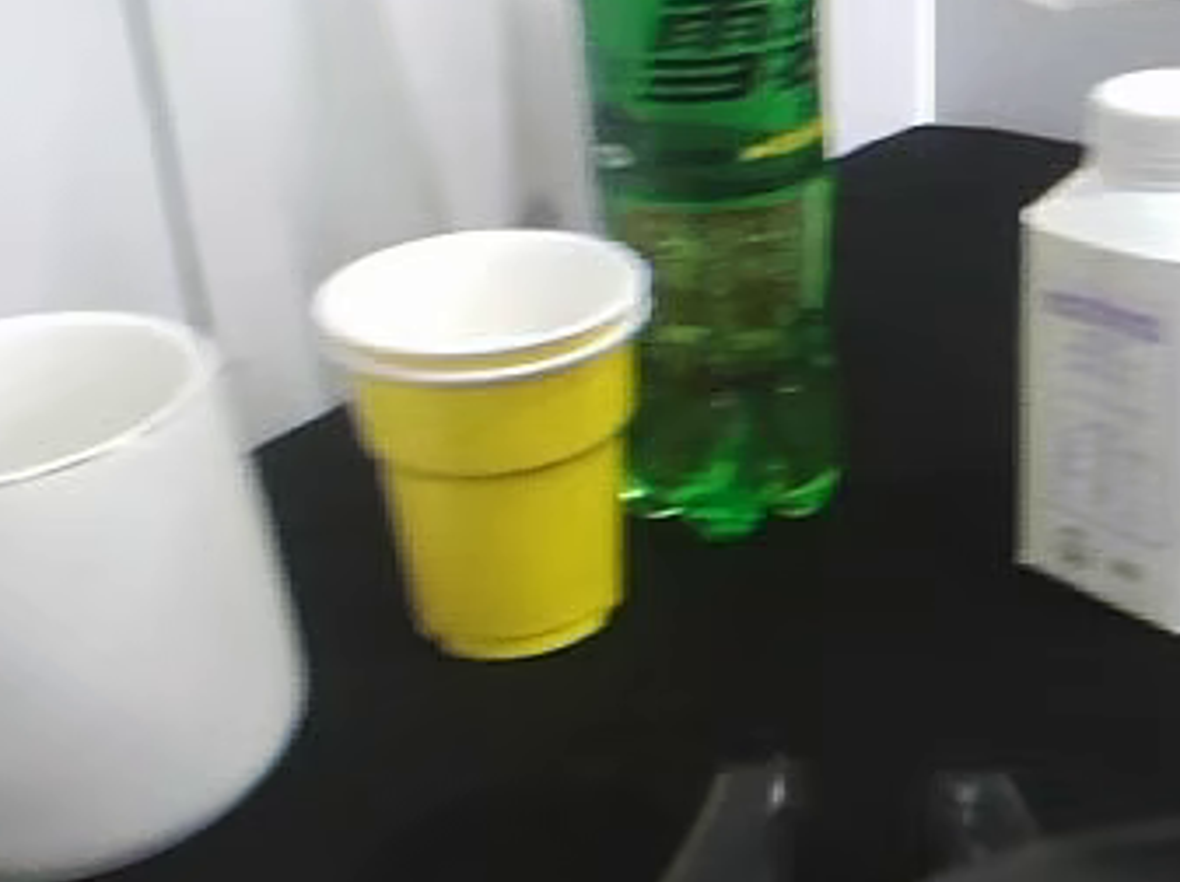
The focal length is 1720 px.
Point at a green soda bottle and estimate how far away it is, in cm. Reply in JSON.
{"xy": [698, 110], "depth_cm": 40.5}
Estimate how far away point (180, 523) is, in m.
0.34
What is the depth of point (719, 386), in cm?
44.3
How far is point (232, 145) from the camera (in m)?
0.48
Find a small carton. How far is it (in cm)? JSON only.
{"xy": [1174, 372], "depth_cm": 38.3}
